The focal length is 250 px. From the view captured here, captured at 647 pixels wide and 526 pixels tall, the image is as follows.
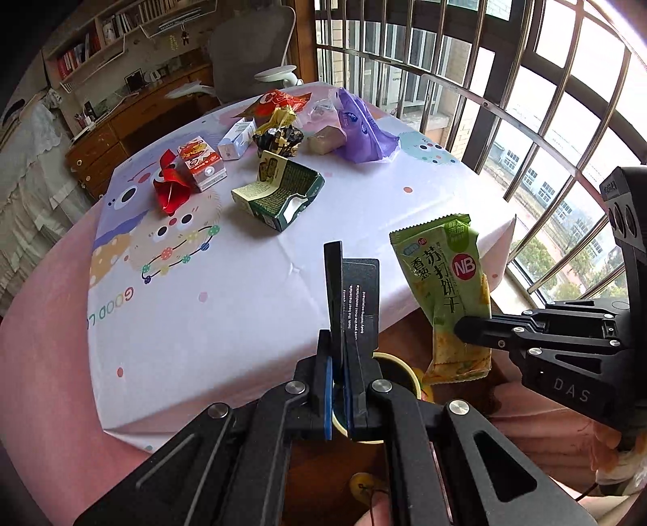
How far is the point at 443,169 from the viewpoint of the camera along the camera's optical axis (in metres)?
0.365

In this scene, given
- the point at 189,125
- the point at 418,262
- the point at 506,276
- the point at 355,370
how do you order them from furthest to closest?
the point at 506,276 > the point at 189,125 > the point at 418,262 > the point at 355,370

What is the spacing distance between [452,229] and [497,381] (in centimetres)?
100.3

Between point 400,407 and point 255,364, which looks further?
point 255,364

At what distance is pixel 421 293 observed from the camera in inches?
6.67

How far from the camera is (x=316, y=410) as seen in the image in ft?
0.232

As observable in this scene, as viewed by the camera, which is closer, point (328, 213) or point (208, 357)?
point (208, 357)

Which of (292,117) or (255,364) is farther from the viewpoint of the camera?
(292,117)

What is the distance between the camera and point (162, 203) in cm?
31.6

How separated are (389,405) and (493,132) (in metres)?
0.747

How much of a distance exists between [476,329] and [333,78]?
4.650ft

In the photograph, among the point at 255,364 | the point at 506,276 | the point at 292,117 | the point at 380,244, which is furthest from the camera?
the point at 506,276

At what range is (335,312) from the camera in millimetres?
104

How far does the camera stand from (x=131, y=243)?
311 millimetres

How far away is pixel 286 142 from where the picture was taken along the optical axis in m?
0.332

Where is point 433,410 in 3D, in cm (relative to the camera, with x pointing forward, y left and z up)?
(6.9, -3.3, -4.3)

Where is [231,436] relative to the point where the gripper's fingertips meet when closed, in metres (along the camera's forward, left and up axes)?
(-0.072, 0.030, -0.012)

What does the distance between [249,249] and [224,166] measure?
0.574 ft

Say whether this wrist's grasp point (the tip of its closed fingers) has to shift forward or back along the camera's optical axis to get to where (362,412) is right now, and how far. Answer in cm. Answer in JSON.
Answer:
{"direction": "back", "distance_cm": 6.1}

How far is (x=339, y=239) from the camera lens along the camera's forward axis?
0.959 ft

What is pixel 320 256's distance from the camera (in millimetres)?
281

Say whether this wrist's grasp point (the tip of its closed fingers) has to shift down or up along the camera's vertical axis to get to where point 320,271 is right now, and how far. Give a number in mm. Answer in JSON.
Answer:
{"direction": "up", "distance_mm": 42}

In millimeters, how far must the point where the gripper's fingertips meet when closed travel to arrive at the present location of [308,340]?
111

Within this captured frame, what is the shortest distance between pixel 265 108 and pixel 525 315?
554mm

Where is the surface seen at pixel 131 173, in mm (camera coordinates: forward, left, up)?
(432, 505, 262)

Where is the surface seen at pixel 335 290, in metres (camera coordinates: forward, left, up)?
(0.105, -0.001, -0.005)

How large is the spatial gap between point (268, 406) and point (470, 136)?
2.842 feet
